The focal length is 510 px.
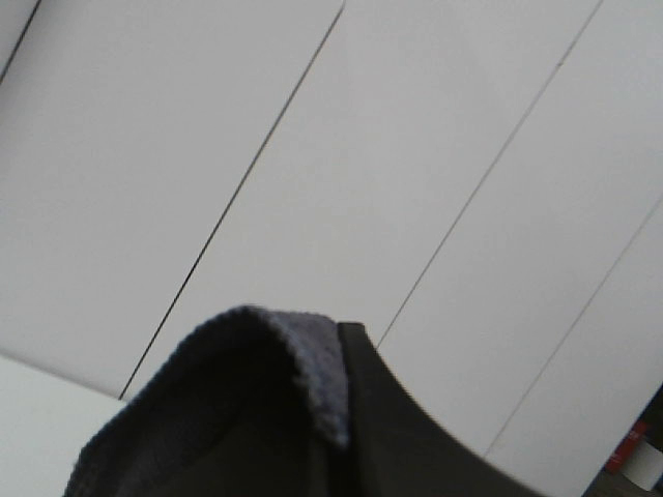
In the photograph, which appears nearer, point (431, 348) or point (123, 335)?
point (123, 335)

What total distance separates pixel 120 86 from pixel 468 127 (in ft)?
1.989

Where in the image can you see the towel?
(229,405)

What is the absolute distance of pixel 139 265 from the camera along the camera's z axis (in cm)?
90.6

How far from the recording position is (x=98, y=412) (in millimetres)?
892

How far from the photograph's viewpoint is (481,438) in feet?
3.943

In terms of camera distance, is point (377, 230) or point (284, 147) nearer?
point (284, 147)

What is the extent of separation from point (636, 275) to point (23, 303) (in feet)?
4.031

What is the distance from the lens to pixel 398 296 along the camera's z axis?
1.033m

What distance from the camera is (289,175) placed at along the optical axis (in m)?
0.911

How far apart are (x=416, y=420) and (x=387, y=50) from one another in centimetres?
87.4

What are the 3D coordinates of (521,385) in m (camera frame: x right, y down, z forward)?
(0.439, 0.364, 1.176)

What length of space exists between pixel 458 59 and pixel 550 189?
32.9cm

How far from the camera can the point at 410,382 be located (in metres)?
1.106

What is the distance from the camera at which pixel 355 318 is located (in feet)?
3.373

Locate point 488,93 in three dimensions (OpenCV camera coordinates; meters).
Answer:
(0.291, -0.243, 0.941)

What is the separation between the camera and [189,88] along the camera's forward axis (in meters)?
0.835

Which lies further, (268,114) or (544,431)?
(544,431)
